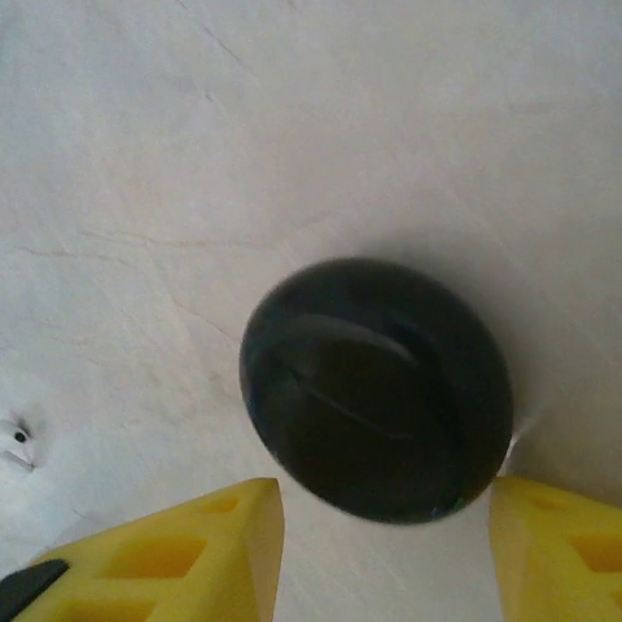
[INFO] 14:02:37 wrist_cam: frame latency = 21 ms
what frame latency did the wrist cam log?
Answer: 21 ms
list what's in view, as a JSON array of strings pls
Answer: ["dark glossy oval object", "two gripper fingers", "small pale item with a dark dot", "light veined surface"]
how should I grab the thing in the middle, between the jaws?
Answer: Close slowly on opposite sides with light, even force, since its smooth rounded surface could slip.
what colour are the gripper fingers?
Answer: Yellow
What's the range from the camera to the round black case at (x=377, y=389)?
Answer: 7.7cm
